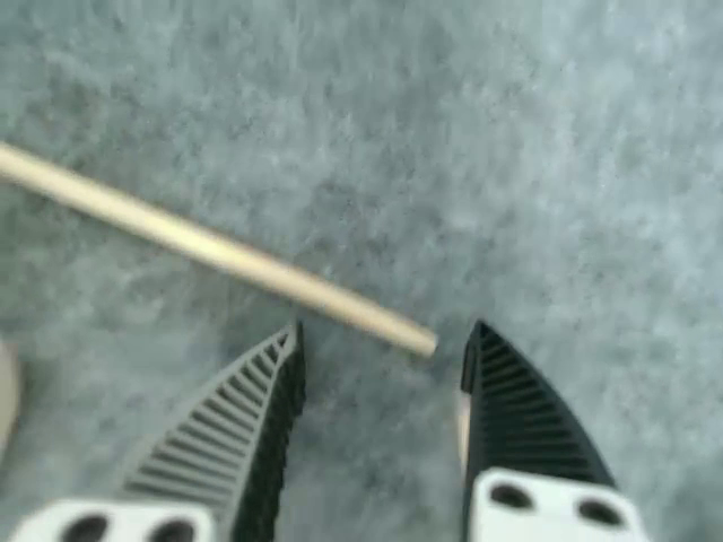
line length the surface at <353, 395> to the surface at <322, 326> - 2 cm.
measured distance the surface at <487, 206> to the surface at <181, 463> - 9 cm.
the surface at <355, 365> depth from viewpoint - 13 cm.
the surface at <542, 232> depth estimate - 13 cm.
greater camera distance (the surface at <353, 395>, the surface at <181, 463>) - The surface at <353, 395>.
